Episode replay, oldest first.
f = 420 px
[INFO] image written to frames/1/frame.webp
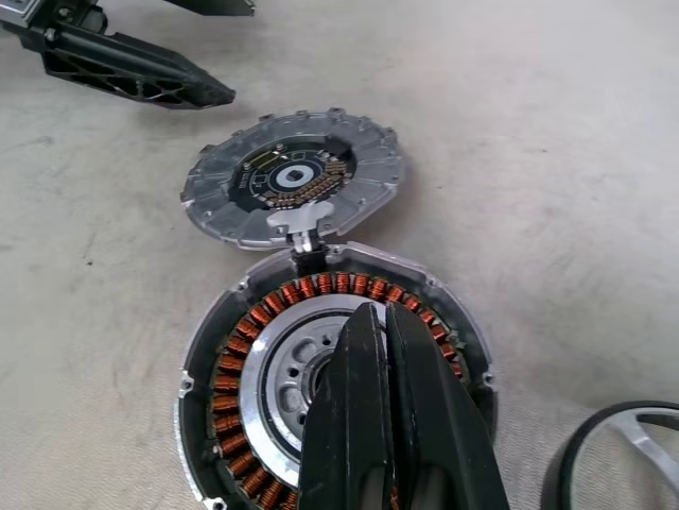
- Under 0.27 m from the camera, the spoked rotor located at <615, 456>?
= Yep.
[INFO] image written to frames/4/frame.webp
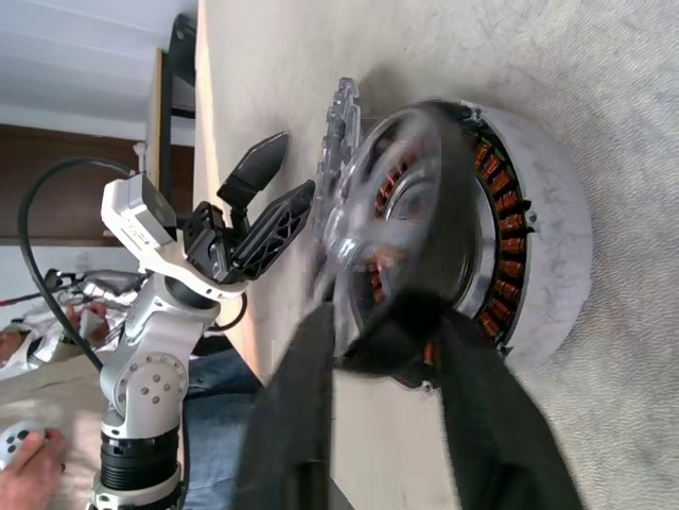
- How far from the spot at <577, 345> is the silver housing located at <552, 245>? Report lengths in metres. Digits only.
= 0.038
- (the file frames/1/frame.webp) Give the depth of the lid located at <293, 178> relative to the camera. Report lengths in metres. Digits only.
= 0.165
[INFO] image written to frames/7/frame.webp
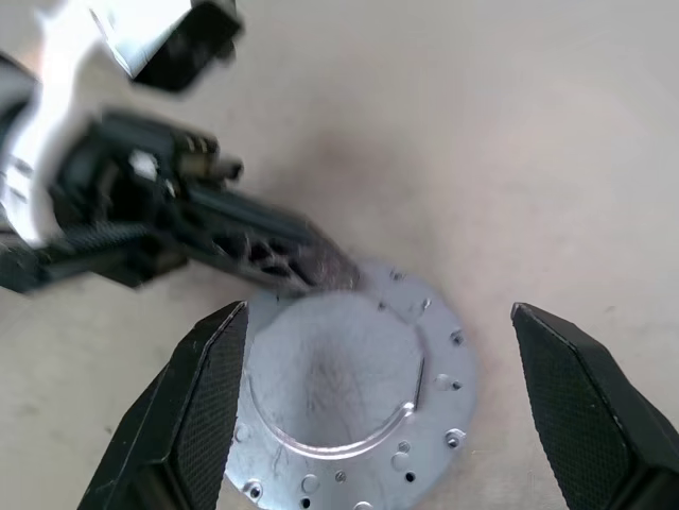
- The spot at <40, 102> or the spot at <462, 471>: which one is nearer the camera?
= spot at <40, 102>
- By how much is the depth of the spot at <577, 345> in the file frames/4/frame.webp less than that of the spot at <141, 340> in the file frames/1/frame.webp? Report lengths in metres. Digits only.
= 0.022
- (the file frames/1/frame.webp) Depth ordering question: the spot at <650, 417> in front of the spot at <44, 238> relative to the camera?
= Yep.
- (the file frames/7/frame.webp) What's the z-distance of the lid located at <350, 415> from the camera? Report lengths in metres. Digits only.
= 0.146
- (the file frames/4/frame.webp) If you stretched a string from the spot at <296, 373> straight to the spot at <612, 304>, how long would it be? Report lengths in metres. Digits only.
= 0.098
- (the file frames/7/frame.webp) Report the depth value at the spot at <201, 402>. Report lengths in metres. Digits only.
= 0.070
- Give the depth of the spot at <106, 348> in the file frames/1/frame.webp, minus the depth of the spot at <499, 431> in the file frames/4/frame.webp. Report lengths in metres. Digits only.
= 0.085
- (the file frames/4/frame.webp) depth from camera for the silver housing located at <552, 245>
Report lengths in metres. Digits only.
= 0.111
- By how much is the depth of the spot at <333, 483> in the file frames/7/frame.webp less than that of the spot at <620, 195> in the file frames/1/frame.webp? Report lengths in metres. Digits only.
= 0.036
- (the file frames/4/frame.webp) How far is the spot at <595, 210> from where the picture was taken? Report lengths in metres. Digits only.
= 0.124
